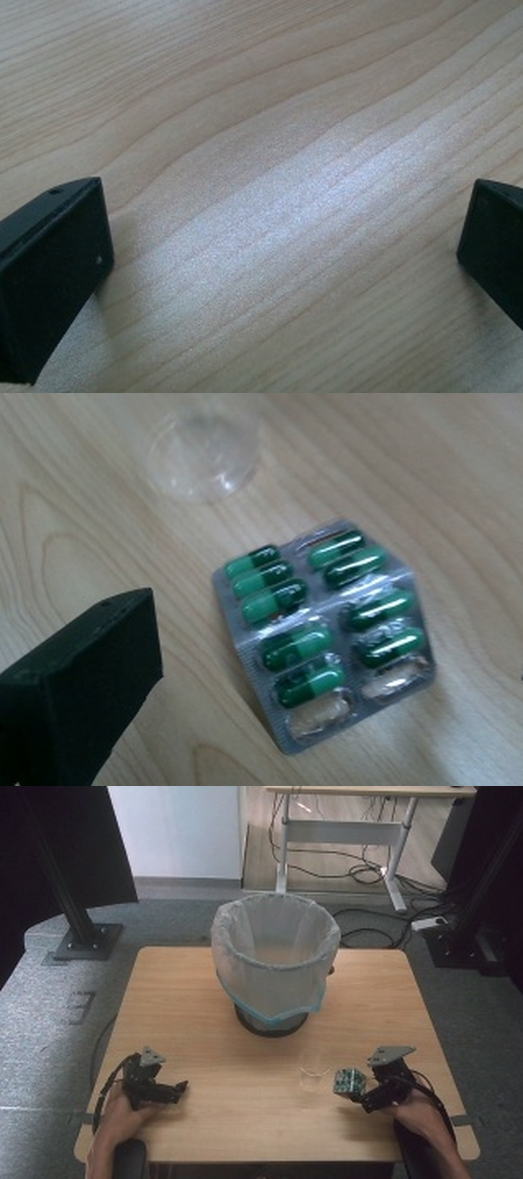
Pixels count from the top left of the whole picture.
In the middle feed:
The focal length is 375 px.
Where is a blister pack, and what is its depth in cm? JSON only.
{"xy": [331, 631], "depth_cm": 11.4}
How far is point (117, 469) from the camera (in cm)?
15.9
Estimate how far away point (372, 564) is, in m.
0.119
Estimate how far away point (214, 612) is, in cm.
13.5
